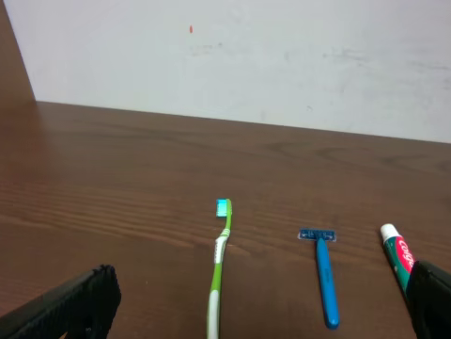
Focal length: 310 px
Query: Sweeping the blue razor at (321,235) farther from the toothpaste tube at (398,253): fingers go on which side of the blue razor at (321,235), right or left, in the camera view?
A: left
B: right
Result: B
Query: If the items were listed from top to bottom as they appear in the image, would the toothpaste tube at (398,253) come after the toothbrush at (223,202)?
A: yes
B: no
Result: A
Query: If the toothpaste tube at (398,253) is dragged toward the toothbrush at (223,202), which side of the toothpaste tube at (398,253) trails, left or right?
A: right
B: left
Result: A
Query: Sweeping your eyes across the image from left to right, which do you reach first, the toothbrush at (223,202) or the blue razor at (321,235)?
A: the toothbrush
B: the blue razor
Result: A
